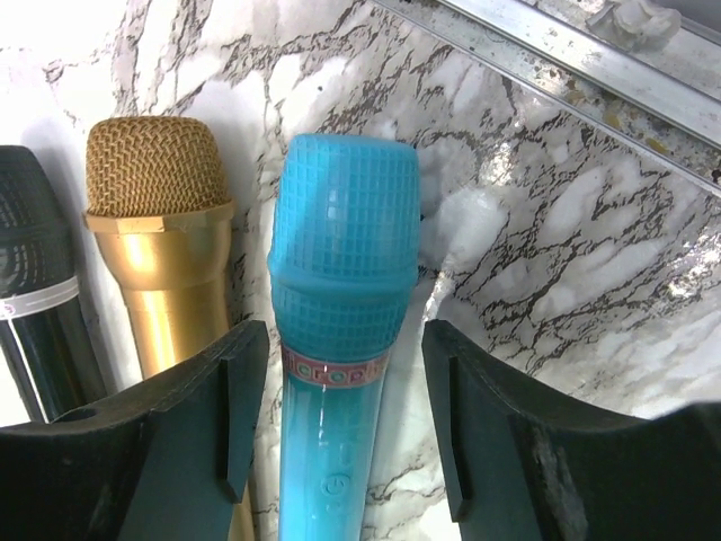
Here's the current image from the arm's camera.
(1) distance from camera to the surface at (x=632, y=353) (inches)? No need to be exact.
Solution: About 5 inches
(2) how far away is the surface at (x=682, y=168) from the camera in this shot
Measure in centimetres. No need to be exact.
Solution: About 12 centimetres
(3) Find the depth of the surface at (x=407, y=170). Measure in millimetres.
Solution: About 122 millimetres
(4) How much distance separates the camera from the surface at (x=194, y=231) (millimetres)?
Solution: About 144 millimetres
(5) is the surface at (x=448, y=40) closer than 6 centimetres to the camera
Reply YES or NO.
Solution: NO
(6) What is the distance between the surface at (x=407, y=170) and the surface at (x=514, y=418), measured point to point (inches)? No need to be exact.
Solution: About 3 inches
